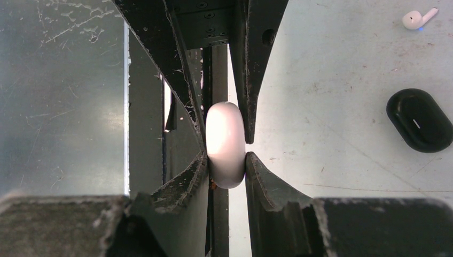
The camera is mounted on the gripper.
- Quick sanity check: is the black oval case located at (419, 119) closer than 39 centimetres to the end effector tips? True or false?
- True.
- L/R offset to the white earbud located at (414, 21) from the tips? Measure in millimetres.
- Probably 189 millimetres to the right.
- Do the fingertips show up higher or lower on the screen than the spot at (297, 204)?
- In the photo, the fingertips appear higher than the spot at (297, 204).
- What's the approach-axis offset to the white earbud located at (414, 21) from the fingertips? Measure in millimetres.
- About 149 millimetres.
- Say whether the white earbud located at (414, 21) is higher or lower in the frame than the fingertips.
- The white earbud located at (414, 21) is higher in the frame.
